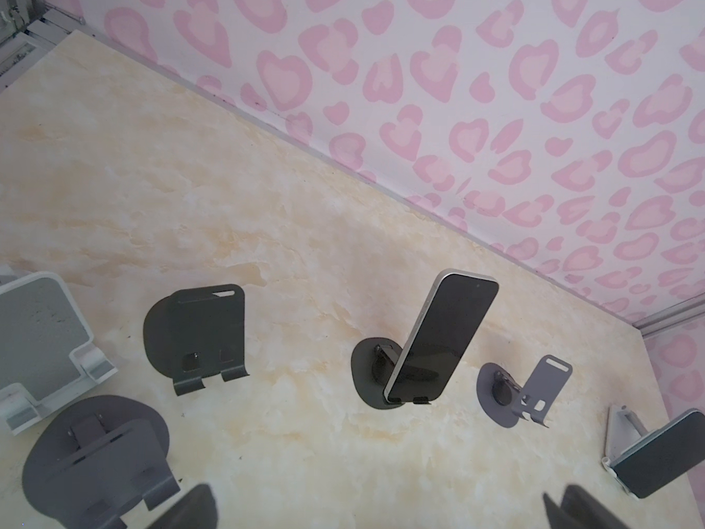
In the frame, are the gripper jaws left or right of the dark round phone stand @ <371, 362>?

right

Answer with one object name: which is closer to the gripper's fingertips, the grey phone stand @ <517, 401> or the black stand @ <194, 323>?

the black stand

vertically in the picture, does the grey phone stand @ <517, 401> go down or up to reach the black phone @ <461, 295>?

up

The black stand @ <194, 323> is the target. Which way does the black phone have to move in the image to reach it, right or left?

left

